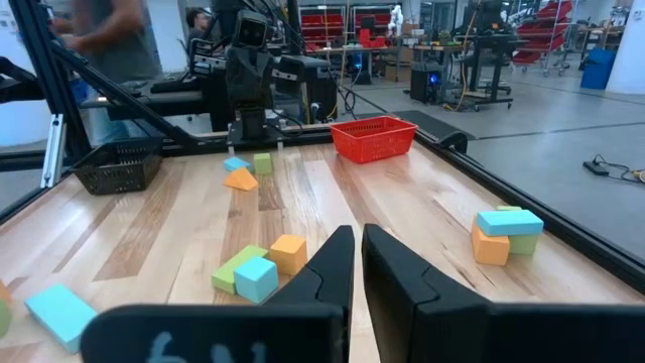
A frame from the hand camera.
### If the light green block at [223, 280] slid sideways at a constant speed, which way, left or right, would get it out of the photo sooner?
Left

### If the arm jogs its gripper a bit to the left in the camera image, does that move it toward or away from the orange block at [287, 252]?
Toward

